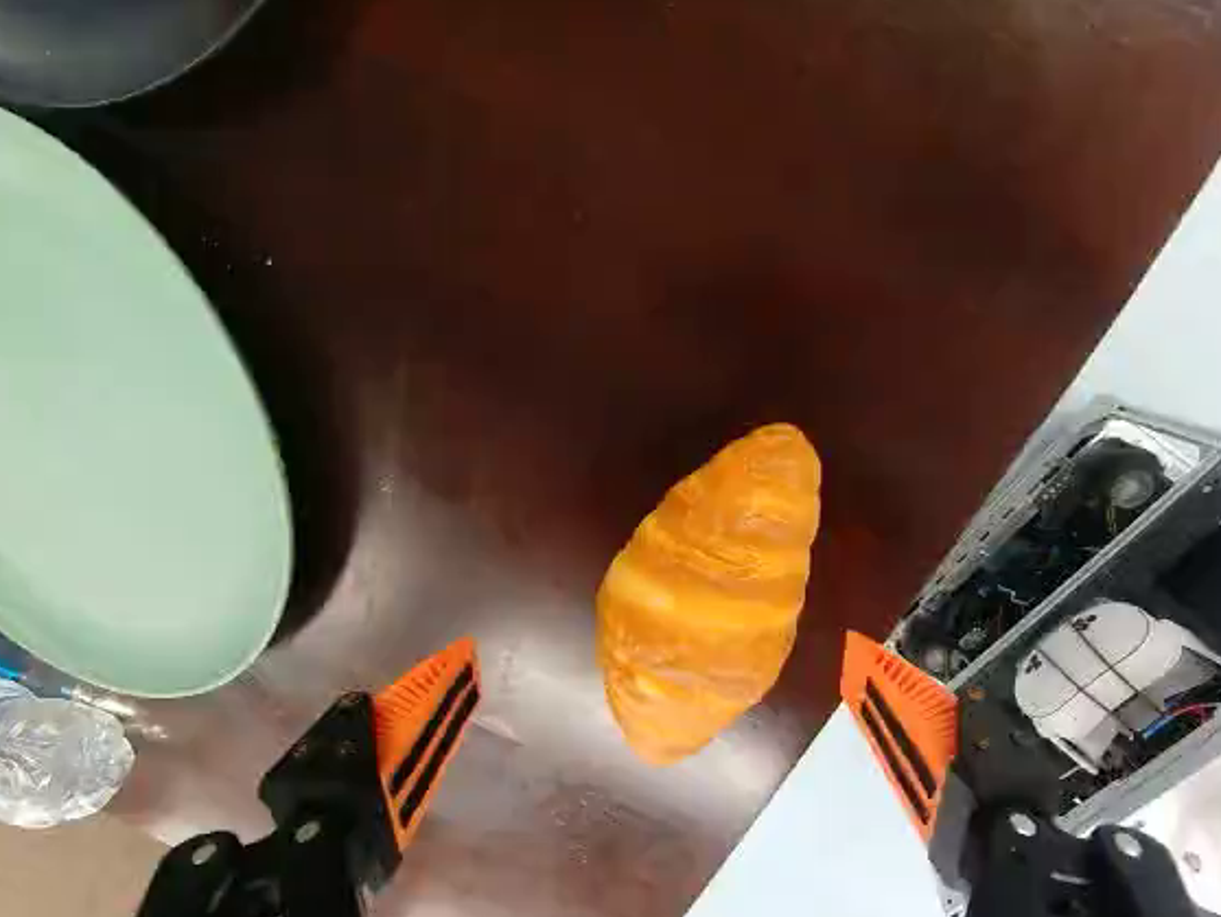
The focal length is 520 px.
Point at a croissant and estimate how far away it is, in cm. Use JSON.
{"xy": [712, 594], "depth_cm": 15.9}
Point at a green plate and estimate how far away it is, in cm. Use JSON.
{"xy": [103, 401], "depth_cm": 20.9}
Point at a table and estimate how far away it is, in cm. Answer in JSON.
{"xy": [486, 226], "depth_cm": 16.7}
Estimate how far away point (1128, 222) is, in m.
0.139
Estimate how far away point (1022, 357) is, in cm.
15.6
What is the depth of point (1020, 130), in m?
0.136
